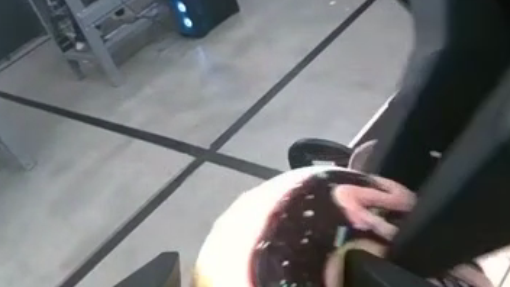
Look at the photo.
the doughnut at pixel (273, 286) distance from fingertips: 1.9 centimetres
